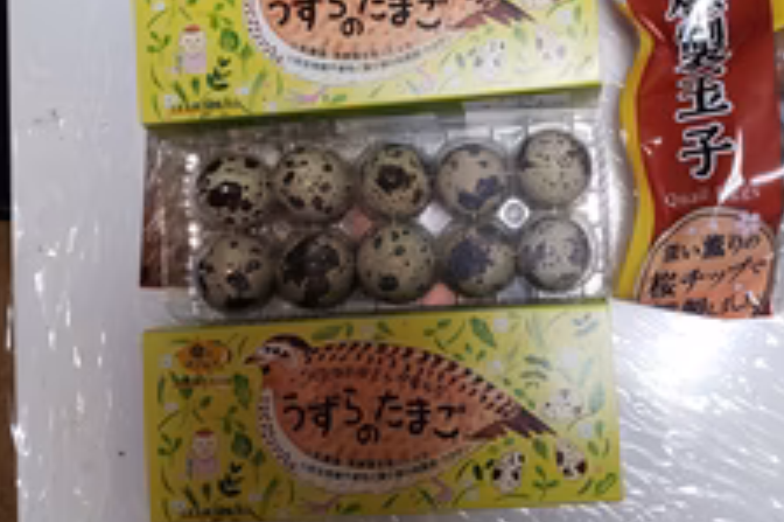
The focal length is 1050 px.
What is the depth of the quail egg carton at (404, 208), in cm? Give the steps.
Edges: (142, 226), (605, 196)
Physical size: about 15.4 cm
Size in the image = sqrt((605 - 142)^2 + (226 - 196)^2) = 464 px
Depth = focal length * physical size / size in the image = 1050 * 15.4 / 464 = 34.8 cm
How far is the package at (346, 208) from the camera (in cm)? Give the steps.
Edges: (142, 226), (605, 196)
Physical size: about 15.4 cm
Size in the image = sqrt((605 - 142)^2 + (226 - 196)^2) = 464 px
Depth = focal length * physical size / size in the image = 1050 * 15.4 / 464 = 34.8 cm
